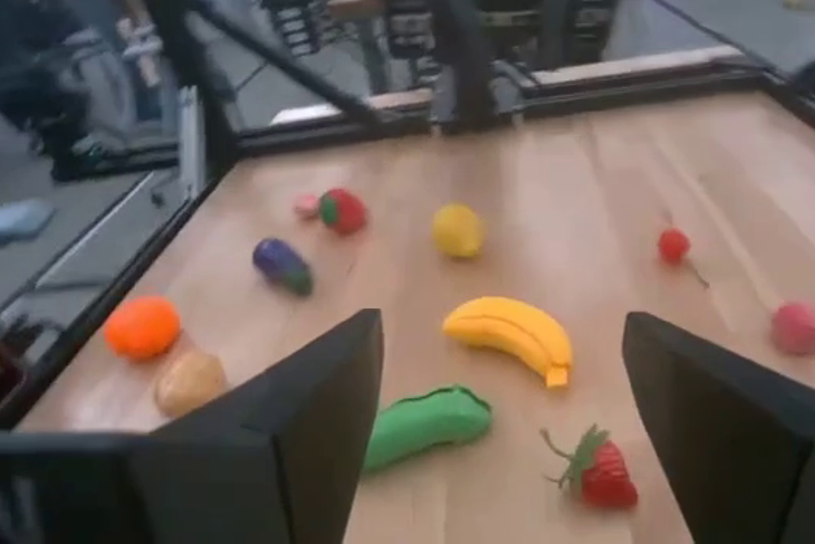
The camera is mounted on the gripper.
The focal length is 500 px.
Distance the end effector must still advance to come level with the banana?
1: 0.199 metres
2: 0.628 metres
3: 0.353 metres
1
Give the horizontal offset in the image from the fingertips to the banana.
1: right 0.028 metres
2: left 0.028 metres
1
